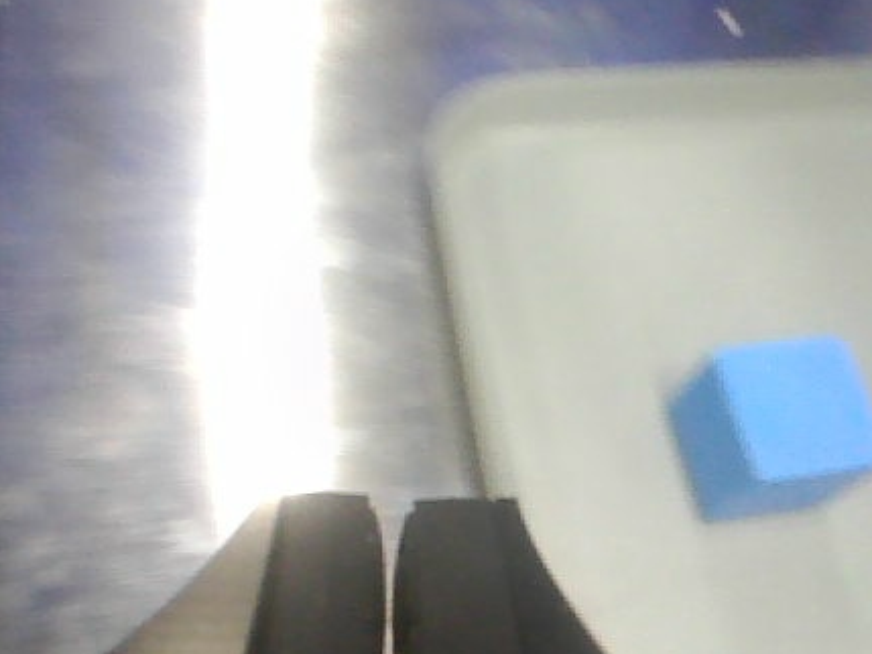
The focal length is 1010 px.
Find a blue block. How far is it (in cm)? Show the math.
Pixel: (775, 423)
Opposite edges: (750, 343), (805, 507)
Span in the image = sqrt((805 - 750)^2 + (507 - 343)^2) = 173 px
Real span: about 4.3 cm
Depth = focal length * real span / span in the image = 1010 * 4.3 / 173 = 25.1 cm
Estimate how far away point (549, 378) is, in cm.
27.4
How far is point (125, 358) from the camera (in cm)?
26.9
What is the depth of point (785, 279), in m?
0.298
